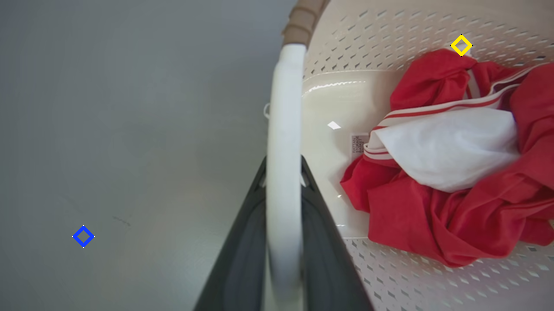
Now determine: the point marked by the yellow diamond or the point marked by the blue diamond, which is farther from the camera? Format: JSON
{"result": "point marked by the blue diamond"}
